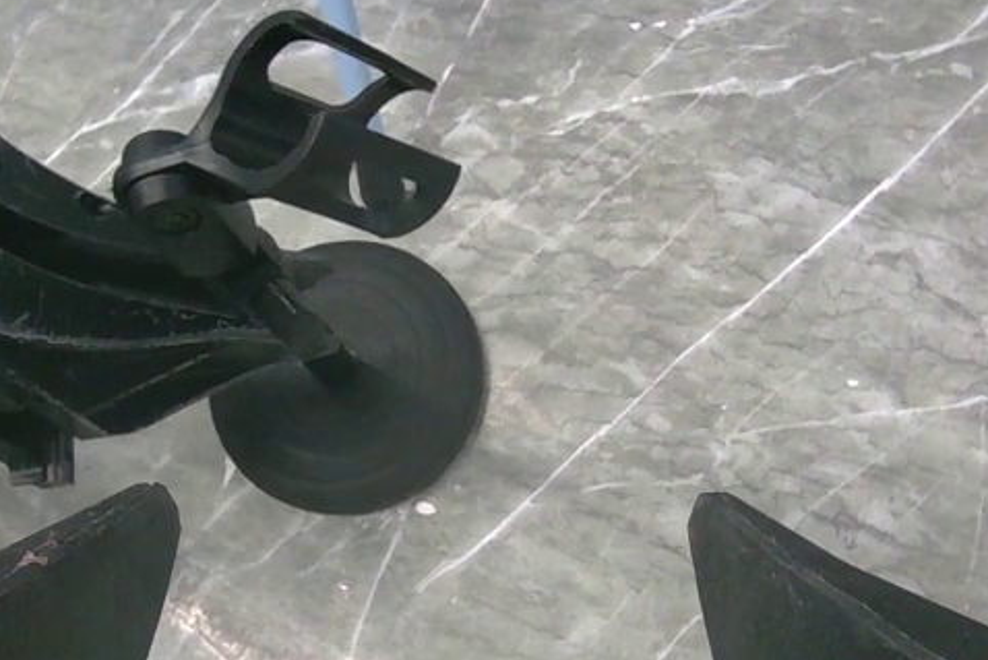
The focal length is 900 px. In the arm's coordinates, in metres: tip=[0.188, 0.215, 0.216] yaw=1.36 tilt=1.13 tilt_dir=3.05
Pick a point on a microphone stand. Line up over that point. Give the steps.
Microphone stand: pixel (364, 398)
Going straight down, the gripper lands at: (578, 568)
Gap right in the image ≈ -0.083 m
Gap up in the image ≈ 0.068 m
Image right, in the arm's axes = (cos(yaw), sin(yaw)) = (cos(1.36), sin(1.36)) = (0.209, 0.978)
Image up, in the arm's axes = (-sin(yaw), cos(yaw)) = (-0.978, 0.209)
Move = gap right * image right + gap up * image up = -0.083 * (0.209, 0.978) + 0.068 * (-0.978, 0.209) = (-0.084, -0.067) m
New position = tip + move = (0.188, 0.215) + (-0.084, -0.067) = (0.104, 0.148) m
Distance to move = sqrt((-0.084)^2 + (-0.067)^2) = 0.107 m
Lined up before the move (within 0.02 m)? 0.107 >= 0.02, so no
